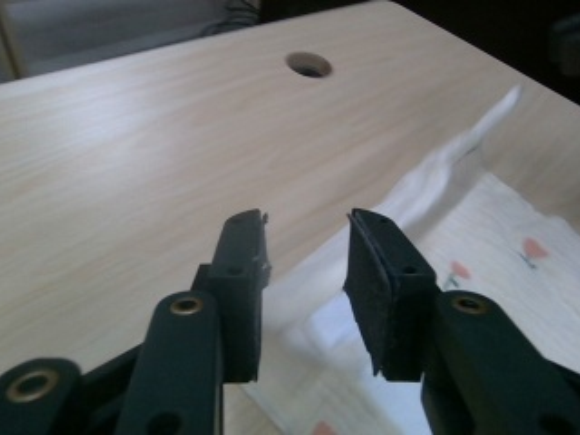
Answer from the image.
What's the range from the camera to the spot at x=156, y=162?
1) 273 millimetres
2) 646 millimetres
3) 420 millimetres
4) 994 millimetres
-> 1
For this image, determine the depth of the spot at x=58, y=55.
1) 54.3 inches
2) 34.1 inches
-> 1
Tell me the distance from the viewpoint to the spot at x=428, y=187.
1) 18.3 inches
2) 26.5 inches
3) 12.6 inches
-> 3
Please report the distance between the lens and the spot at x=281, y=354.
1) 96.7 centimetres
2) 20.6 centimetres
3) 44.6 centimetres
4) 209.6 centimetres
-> 2
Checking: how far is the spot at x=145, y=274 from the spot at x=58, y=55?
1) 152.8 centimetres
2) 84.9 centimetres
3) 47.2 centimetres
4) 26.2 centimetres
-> 1
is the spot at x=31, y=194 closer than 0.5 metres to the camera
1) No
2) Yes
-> 2
